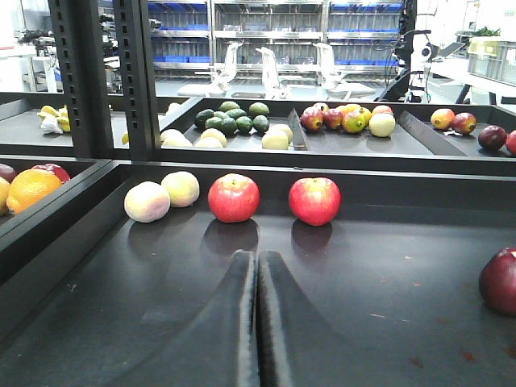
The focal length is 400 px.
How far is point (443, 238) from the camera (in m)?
0.719
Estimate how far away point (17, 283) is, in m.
0.516
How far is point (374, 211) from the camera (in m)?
0.821
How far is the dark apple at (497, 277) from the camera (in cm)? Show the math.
True span ≈ 7.5 cm
Endpoints: (497, 253), (497, 312)
Span in the image = 312 - 253 = 59 px
Distance = focal length × true span / span in the image = 400 × 7.5 / 59 = 50.8 cm
